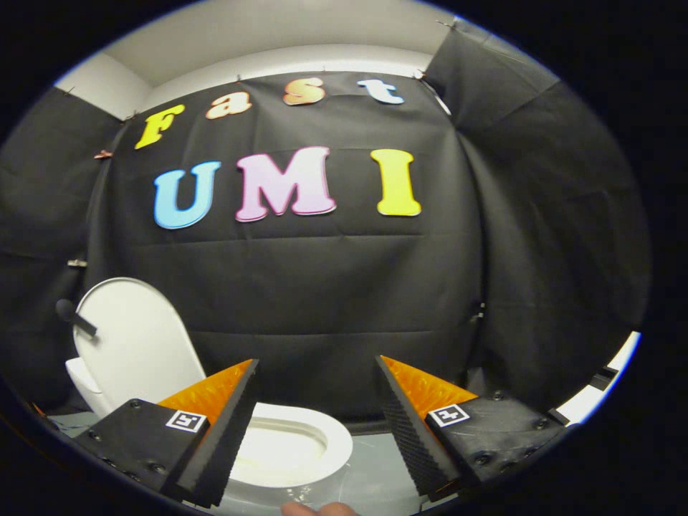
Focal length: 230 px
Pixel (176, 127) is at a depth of 86.0cm.
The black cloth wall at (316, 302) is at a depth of 78.4cm.
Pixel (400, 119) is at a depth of 88.1cm.
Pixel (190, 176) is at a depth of 83.3cm.
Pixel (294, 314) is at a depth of 77.9cm.
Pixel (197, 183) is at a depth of 82.8cm.
